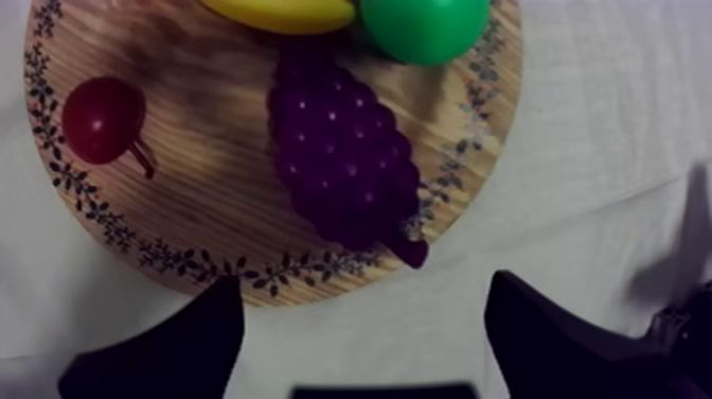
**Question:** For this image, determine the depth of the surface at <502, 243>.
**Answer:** 10.9 inches

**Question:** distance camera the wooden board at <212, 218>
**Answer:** 9.7 inches

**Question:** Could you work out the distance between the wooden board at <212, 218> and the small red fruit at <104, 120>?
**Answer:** 3.6 inches

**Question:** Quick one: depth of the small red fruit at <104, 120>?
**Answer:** 7.2 inches

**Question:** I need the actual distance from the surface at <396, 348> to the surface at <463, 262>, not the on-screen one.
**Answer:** 3.2 inches

